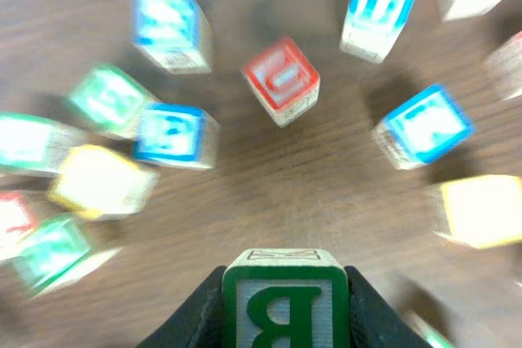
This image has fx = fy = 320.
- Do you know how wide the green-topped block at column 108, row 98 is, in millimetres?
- roughly 34 mm
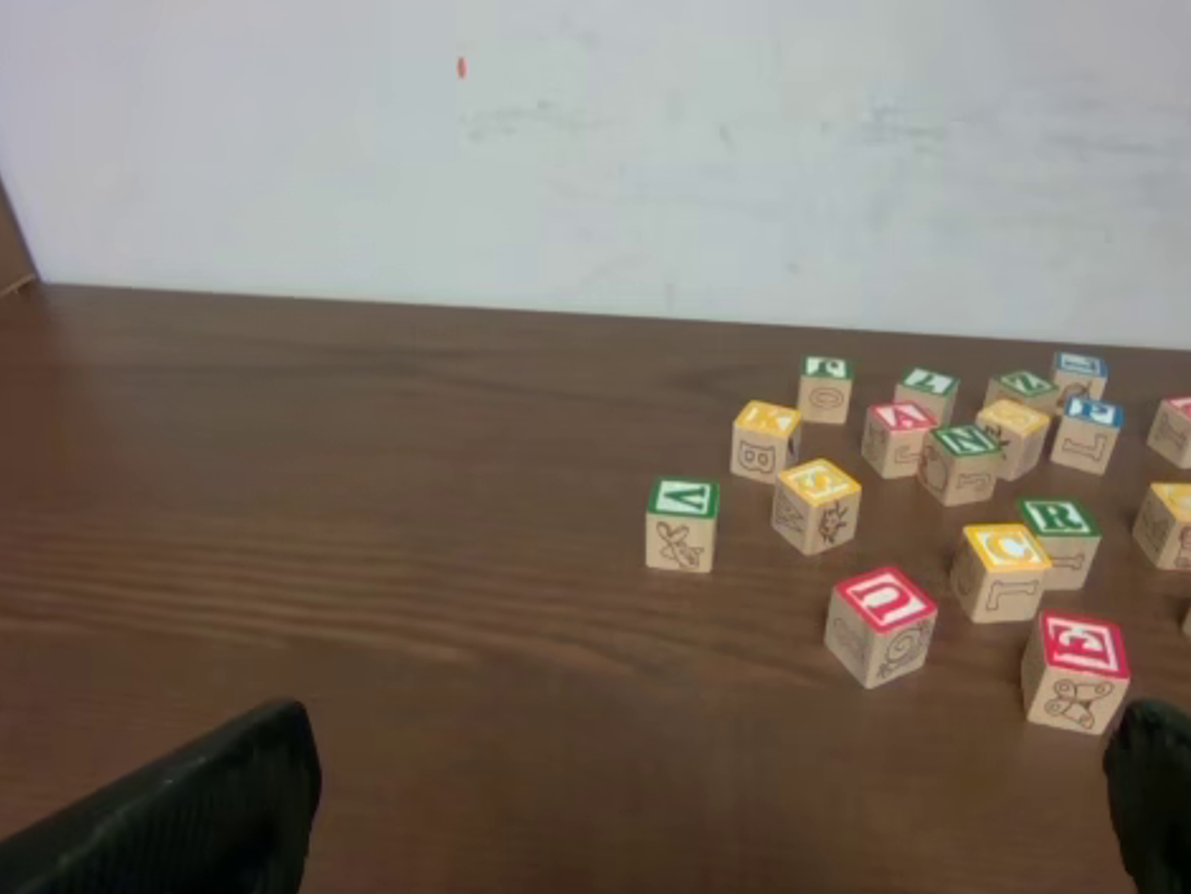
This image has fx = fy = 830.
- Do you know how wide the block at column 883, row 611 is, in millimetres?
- roughly 44 mm
